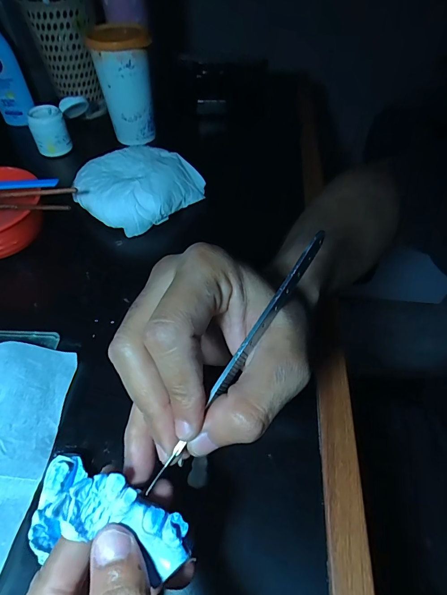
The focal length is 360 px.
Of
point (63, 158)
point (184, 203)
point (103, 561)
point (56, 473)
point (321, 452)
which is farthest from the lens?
point (63, 158)

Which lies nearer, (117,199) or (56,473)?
(56,473)

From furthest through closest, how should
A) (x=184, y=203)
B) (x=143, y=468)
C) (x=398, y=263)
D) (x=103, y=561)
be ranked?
(x=184, y=203), (x=398, y=263), (x=143, y=468), (x=103, y=561)

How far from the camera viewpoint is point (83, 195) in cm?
37.7

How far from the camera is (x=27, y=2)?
16.95 inches

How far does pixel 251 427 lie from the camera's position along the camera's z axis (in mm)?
146

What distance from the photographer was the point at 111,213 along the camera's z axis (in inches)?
14.34

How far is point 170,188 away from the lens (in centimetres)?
38.2

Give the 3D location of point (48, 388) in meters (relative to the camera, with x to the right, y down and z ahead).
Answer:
(-0.132, 0.069, 0.268)

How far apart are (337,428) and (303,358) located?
113mm

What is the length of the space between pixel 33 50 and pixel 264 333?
0.560 meters

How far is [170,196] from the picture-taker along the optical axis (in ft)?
1.246

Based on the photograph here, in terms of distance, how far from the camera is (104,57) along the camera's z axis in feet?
1.336

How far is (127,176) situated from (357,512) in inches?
14.43

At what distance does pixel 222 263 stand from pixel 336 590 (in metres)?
0.190

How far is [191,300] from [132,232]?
0.827 ft

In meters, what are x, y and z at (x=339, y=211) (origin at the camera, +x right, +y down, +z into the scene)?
(0.094, -0.069, 0.288)

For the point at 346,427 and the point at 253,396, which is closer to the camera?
the point at 253,396

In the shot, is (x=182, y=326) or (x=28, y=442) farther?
(x=28, y=442)

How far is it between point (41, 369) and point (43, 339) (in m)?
0.035

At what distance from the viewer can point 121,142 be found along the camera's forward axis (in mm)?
502

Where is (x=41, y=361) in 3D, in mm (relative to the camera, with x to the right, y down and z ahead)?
(-141, 50, 277)

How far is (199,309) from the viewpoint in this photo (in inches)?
5.81
